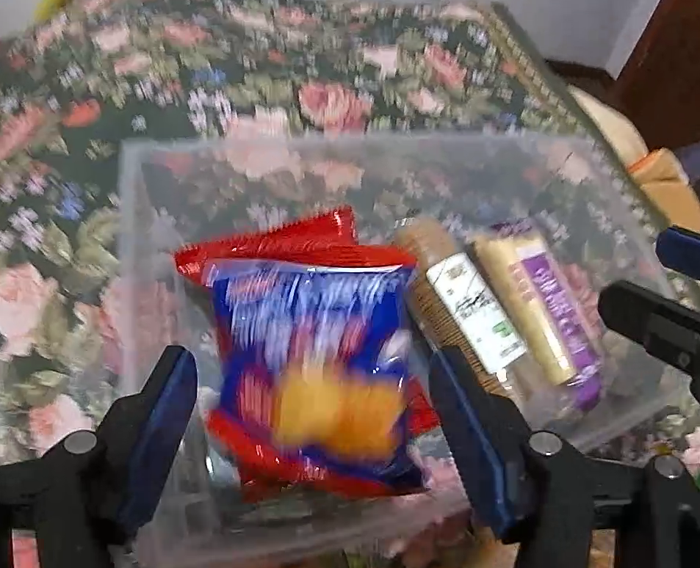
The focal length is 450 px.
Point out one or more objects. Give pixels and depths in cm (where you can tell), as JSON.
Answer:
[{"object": "clear plastic bin", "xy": [139, 212]}, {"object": "blurred blue biscuit packet", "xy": [315, 373], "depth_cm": 14.5}, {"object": "red packet", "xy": [271, 241]}, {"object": "brown biscuit roll", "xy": [462, 307], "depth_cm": 20.7}]

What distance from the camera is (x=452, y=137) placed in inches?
8.19

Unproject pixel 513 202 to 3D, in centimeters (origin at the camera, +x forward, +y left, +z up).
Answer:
(30.0, -11.5, 5.5)

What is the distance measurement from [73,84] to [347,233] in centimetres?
26.5

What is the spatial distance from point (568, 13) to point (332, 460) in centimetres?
201.6

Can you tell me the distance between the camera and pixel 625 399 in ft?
0.79

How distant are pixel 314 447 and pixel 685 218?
0.41 meters

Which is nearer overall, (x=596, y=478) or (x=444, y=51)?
(x=596, y=478)

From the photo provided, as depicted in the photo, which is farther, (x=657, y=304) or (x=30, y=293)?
(x=30, y=293)

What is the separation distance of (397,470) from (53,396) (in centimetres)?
15.7

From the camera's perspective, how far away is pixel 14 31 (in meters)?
0.86

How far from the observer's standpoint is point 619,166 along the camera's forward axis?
36.9 cm

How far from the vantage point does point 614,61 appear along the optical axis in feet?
5.79

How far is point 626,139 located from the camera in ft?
1.33

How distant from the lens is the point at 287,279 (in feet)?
0.52

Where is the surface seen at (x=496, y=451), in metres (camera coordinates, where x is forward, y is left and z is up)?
(0.078, -0.028, -0.032)

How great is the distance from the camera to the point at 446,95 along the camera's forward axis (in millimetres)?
395
